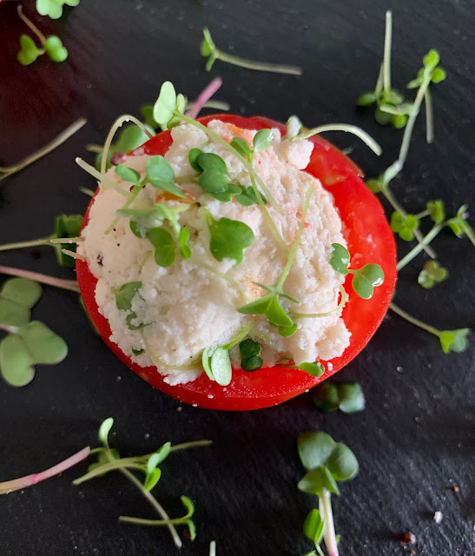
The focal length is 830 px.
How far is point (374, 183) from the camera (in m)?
0.223
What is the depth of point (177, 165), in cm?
16.9
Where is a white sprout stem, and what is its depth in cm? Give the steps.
Pixel: (252, 175)
Opposite edges: (179, 112), (286, 249)
Size in the image = sqrt((286 - 179)^2 + (249 - 112)^2) = 174 px
Real size ≈ 3.5 cm
Depth = focal length * real size / size in the image = 830 * 3.5 / 174 = 16.7 cm
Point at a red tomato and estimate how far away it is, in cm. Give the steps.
Pixel: (355, 312)
Opposite edges: (175, 395), (373, 195)
Size in the image = sqrt((373 - 175)^2 + (395 - 195)^2) = 281 px
Real size ≈ 6.5 cm
Depth = focal length * real size / size in the image = 830 * 6.5 / 281 = 19.2 cm
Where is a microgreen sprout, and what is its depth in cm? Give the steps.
Pixel: (276, 289)
Opposite edges: (271, 324), (313, 182)
Size in the image = sqrt((313 - 271)^2 + (324 - 182)^2) = 148 px
Real size ≈ 2.9 cm
Depth = focal length * real size / size in the image = 830 * 2.9 / 148 = 16.3 cm
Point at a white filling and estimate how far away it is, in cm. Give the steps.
Pixel: (203, 293)
Opposite edges: (96, 290), (341, 235)
Size in the image = sqrt((341 - 96)^2 + (290 - 235)^2) = 251 px
Real size ≈ 5.2 cm
Depth = focal length * real size / size in the image = 830 * 5.2 / 251 = 17.2 cm
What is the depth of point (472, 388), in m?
0.214
